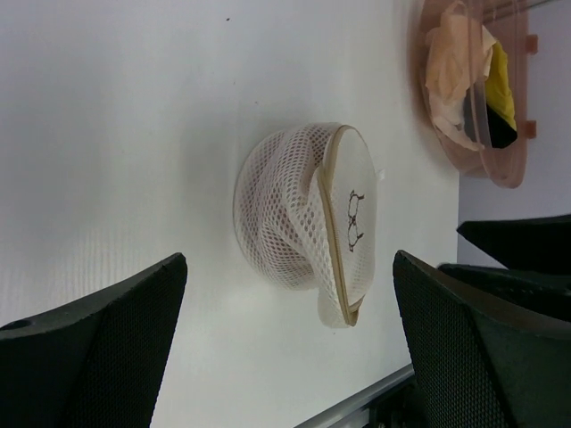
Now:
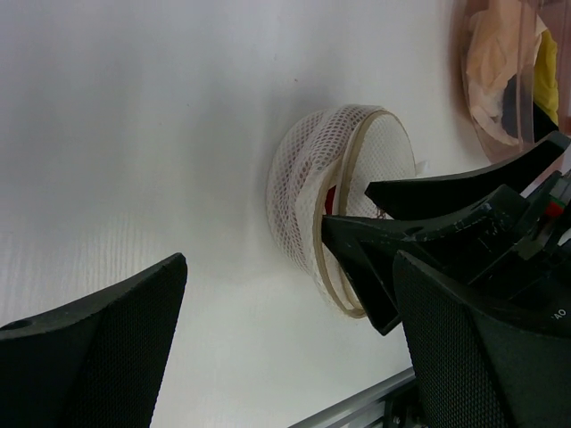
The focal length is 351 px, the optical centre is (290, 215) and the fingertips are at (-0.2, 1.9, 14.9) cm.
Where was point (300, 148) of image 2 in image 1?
[263, 171]
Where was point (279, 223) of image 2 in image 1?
[248, 240]
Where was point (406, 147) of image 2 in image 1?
[367, 160]
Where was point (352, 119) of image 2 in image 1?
[312, 139]
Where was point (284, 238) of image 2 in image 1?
[253, 253]
